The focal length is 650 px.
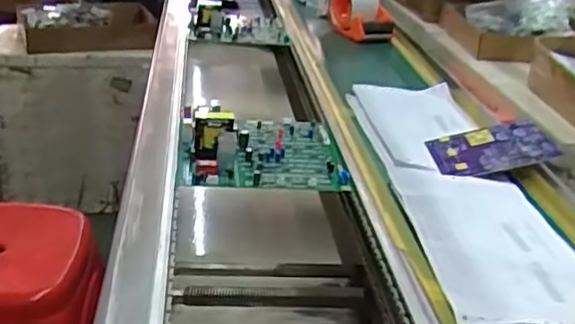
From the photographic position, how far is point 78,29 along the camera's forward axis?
6.406 ft

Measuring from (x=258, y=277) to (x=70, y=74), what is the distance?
4.372ft

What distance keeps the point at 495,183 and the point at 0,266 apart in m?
0.750

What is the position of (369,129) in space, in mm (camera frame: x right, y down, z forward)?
(105, -41, 842)

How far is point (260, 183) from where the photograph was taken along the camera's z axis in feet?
2.255

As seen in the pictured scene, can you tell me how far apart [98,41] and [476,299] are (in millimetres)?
1728

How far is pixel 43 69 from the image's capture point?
1800 millimetres

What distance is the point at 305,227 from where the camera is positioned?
0.806 metres

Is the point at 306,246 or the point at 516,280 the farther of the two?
the point at 306,246

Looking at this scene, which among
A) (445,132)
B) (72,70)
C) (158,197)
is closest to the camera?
(158,197)

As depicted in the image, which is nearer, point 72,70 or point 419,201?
point 419,201

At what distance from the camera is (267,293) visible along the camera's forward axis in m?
0.631

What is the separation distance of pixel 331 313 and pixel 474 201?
181mm

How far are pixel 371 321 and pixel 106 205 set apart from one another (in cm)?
147.2

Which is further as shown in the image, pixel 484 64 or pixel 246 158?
pixel 484 64

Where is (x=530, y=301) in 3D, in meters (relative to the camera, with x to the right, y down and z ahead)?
(0.189, 0.108, 0.511)

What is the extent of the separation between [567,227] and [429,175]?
14.4 cm

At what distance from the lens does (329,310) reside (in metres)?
0.644

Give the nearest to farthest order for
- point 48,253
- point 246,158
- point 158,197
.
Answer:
1. point 158,197
2. point 246,158
3. point 48,253

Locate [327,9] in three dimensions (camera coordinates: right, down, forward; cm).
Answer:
(8.5, -32.5, 139.9)

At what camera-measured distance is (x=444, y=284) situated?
1.697 feet

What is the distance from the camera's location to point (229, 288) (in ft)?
2.047

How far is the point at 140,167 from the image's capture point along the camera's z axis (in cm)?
65.9
